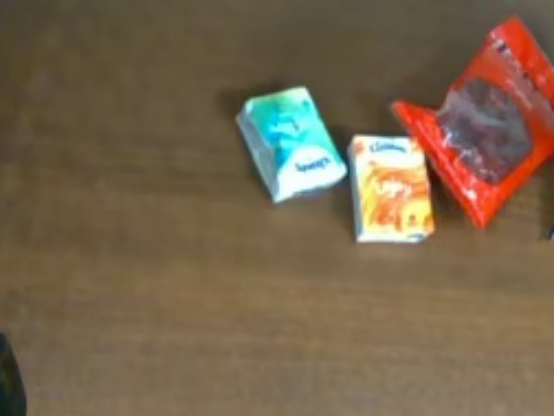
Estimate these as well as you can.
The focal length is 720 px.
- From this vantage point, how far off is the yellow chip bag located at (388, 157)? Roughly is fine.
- ~51 centimeters
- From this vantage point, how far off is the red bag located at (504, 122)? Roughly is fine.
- ~56 centimeters
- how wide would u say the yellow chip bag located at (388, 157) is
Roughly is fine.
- ~5 centimeters
